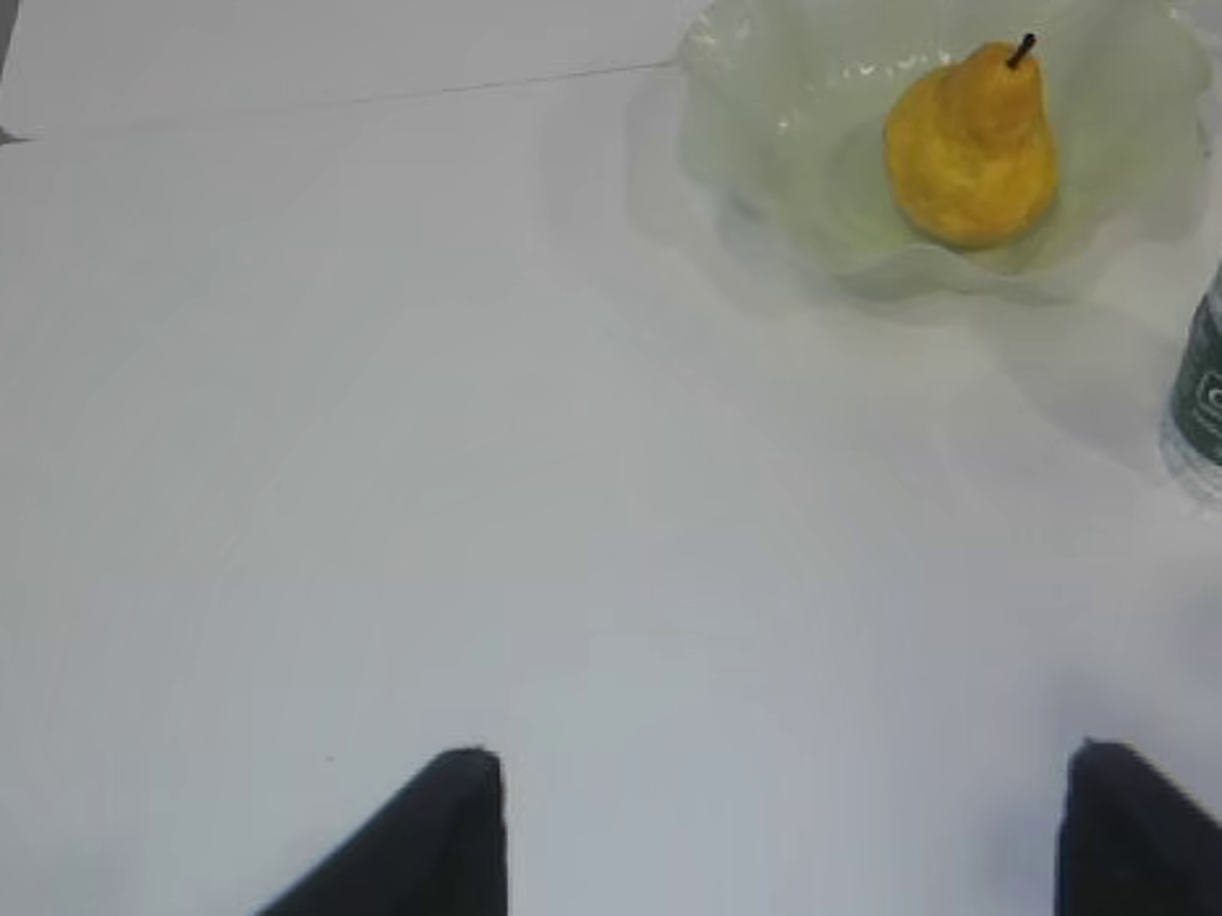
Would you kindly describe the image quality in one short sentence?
The picture is a little soft, with fine detail smoothed away.
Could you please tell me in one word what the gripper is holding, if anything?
Nothing
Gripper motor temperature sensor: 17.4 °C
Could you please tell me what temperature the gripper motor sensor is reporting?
17.4 °C
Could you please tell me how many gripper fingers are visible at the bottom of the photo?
Two gripper fingers are visible.
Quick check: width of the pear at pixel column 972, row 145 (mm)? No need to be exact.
65mm wide.
